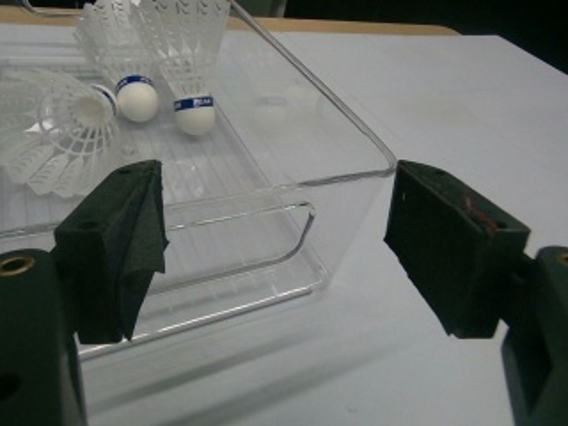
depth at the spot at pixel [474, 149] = 34.5 centimetres
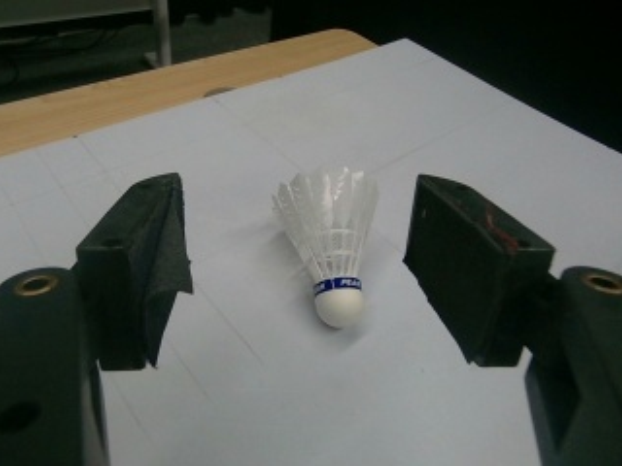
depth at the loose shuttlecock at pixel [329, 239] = 22.4 centimetres
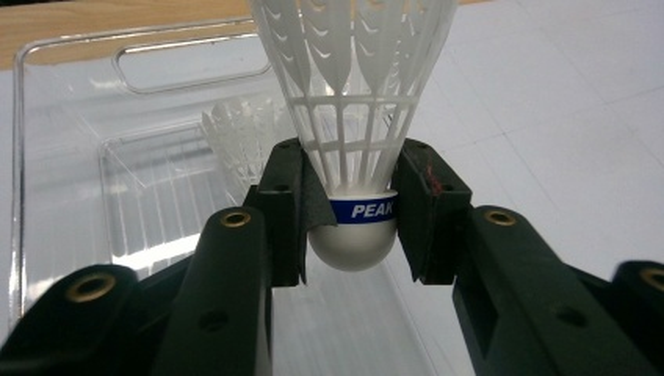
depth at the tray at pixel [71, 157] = 21.7 centimetres
